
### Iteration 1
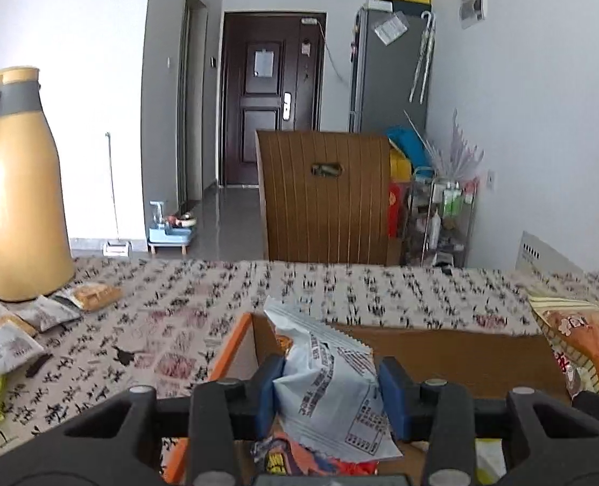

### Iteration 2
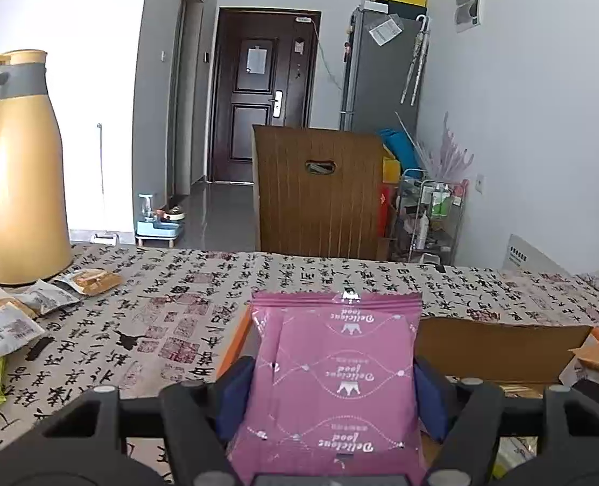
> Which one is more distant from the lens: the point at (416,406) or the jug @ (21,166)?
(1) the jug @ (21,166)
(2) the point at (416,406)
1
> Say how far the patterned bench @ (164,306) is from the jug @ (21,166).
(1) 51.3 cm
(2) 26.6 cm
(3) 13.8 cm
2
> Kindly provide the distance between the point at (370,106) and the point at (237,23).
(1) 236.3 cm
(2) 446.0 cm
1
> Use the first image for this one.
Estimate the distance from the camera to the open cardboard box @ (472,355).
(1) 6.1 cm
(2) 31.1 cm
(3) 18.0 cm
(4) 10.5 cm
2
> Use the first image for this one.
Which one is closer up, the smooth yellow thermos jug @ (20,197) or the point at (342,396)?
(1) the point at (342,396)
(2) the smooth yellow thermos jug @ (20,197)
1
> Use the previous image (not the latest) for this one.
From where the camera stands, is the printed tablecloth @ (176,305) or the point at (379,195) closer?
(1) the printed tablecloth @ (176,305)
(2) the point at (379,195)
1
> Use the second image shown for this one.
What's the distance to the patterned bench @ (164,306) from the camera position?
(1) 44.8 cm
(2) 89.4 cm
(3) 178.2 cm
1
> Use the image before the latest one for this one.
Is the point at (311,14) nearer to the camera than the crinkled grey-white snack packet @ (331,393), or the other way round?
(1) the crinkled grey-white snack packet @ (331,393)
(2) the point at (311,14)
1
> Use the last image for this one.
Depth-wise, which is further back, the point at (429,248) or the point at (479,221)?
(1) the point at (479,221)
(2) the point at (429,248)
2
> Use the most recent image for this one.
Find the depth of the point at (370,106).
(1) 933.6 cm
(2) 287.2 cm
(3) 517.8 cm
2
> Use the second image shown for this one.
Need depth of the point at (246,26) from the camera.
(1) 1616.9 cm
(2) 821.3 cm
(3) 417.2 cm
3
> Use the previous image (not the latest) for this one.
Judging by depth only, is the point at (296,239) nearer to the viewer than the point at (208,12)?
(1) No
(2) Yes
2
